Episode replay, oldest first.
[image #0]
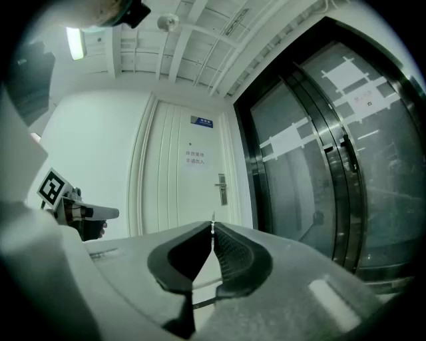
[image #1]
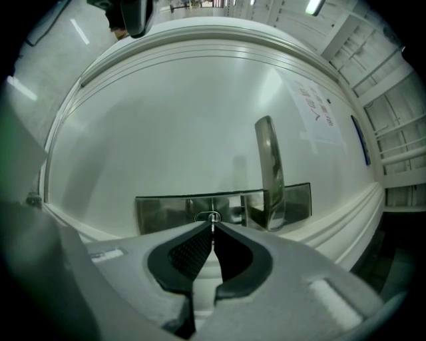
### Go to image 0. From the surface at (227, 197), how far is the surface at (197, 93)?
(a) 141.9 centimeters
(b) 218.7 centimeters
a

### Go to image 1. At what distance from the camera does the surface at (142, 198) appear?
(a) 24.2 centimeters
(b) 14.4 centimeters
b

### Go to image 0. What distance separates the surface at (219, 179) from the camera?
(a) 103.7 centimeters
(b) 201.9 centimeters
a

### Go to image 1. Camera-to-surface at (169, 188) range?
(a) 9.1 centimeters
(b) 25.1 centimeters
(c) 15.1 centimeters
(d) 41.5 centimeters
c

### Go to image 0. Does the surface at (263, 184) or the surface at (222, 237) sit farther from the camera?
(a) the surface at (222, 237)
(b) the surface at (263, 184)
b

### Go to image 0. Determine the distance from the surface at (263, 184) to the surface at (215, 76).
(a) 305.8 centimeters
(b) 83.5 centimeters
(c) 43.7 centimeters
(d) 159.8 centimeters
d

